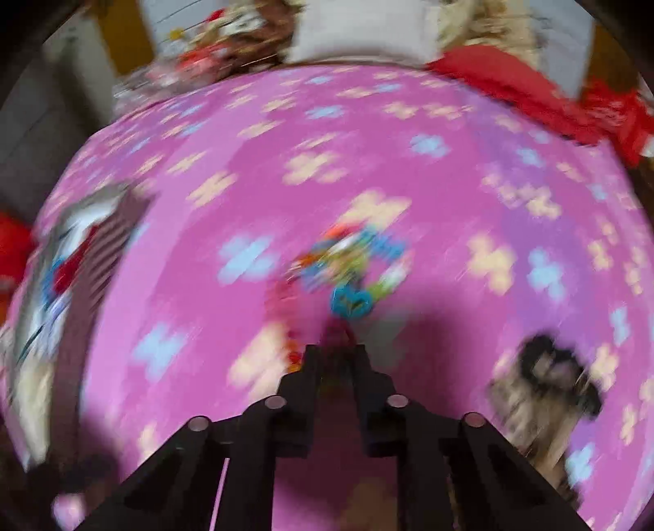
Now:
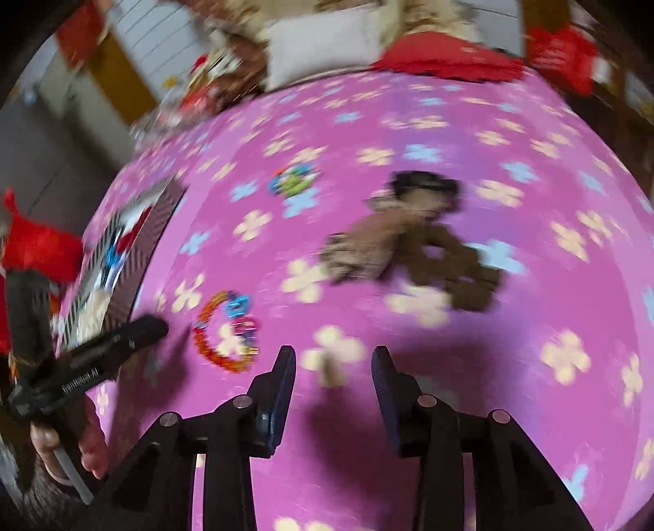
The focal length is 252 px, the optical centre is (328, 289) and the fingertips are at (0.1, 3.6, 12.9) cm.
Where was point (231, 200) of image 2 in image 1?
[223, 273]
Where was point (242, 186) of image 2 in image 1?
[244, 241]
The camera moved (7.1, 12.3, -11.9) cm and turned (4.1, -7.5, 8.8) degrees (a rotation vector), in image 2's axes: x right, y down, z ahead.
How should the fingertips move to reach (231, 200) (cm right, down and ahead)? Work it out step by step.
Match in image 1: (223, 273)
Lens distortion: too large to triangulate
Depth ≈ 28.7 cm
Right of the camera ≈ -12.2 cm
Down from the camera ≈ -11.3 cm
Offset = (right, down, depth) − fingertips = (-12.2, -11.3, 28.7) − (0.1, 3.6, 12.9) = (-12.3, -14.9, 15.8) cm
Would closing now pinch that exact spot? no
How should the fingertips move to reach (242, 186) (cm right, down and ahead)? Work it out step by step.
Match in image 1: (244, 241)
Lens distortion: too large to triangulate
Depth ≈ 29.6 cm
Right of the camera ≈ -11.2 cm
Down from the camera ≈ -13.6 cm
Offset = (right, down, depth) − fingertips = (-11.2, -13.6, 29.6) − (0.1, 3.6, 12.9) = (-11.3, -17.2, 16.7) cm
Would closing now pinch that exact spot? no
